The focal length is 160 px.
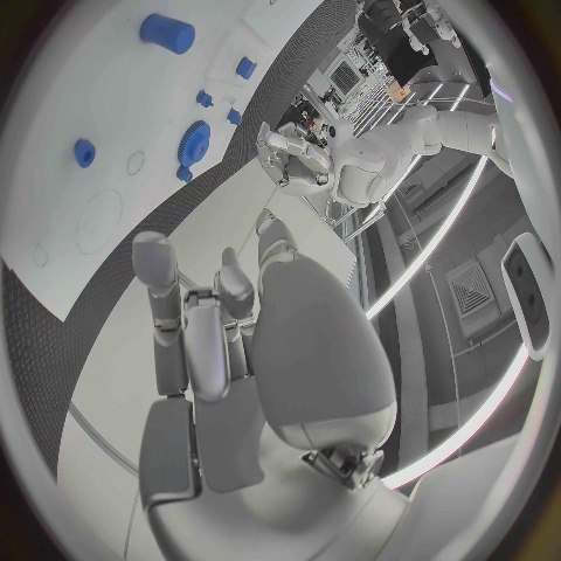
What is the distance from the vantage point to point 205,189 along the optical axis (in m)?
0.38

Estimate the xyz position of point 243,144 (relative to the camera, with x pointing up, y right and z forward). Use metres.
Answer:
(0.336, -0.098, 0.414)

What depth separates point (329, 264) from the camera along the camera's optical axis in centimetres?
151.2

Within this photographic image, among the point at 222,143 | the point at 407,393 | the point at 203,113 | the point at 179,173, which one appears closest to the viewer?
the point at 203,113

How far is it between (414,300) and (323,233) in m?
1.96

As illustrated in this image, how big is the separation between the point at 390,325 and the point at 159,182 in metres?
3.04

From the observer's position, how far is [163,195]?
0.673 ft

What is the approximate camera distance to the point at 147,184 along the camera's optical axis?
0.500 feet

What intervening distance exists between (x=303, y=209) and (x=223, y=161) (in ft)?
3.68

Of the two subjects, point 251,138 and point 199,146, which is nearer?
point 199,146

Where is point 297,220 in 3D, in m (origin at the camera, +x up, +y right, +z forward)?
(0.444, 0.201, 1.407)

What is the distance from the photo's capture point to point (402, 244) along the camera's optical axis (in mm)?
2519

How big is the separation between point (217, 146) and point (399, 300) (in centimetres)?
303.8

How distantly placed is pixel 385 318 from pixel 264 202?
8.101 ft

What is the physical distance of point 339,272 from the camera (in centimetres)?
154.6

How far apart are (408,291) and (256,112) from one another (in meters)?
2.93

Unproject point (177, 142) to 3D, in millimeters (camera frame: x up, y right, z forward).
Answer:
(147, -130, 155)

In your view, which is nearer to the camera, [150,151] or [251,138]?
[150,151]

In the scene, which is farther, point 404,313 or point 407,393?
point 404,313

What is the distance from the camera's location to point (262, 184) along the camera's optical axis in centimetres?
135.9

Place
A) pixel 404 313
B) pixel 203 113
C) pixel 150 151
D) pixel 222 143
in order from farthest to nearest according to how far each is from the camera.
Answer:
pixel 404 313 → pixel 222 143 → pixel 203 113 → pixel 150 151

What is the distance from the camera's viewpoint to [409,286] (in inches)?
82.50

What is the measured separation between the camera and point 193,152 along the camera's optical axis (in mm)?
182
